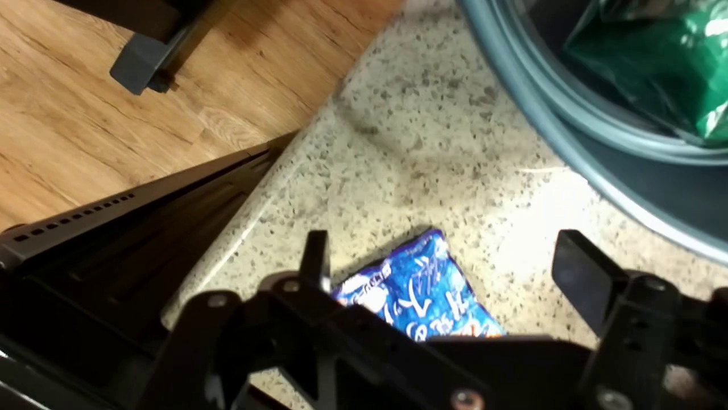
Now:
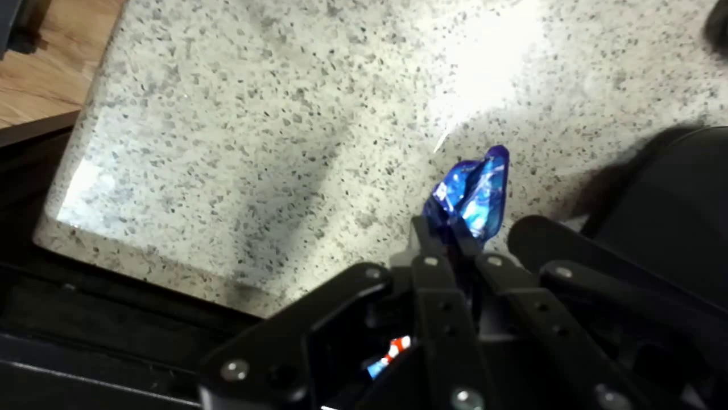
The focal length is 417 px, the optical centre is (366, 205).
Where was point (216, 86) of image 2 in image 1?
[356, 221]
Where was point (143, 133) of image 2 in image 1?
[282, 249]
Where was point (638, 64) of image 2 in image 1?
out of view
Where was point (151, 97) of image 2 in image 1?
[297, 220]
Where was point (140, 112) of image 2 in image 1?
[285, 231]
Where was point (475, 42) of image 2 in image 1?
[607, 223]
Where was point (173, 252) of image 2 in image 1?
hidden
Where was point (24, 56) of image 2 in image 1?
[157, 94]
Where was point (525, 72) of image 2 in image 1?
[652, 259]
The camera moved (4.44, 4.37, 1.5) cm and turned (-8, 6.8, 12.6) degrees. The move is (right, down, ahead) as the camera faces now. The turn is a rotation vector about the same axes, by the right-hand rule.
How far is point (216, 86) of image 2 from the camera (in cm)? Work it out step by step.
In image 1: (356, 221)
Lens distortion: small
Without the rotation = (356, 221) rotated by (8, -6.8, -12.6) degrees = (304, 170)
Disparity in x = 304 - 216 = 88 px
Pixels from centre = 304 - 366 = -62 px
Depth = (focal length · move right - pixels from centre · move ahead) / disparity = (417 · 4.44 - (-62) · 1.5) / 88 = (1851.48 - (-93)) / 88 = 1944.48 / 88 = 22.1 cm
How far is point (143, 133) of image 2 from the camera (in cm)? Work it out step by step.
In image 1: (282, 249)
Lens distortion: small
Without the rotation = (282, 249) rotated by (8, -6.8, -12.6) degrees = (236, 215)
Disparity in x = 236 - 143 = 93 px
Pixels from centre = 236 - 366 = -130 px
Depth = (focal length · move right - pixels from centre · move ahead) / disparity = (417 · 4.44 - (-130) · 1.5) / 93 = (1851.48 - (-195)) / 93 = 2046.48 / 93 = 22.0 cm
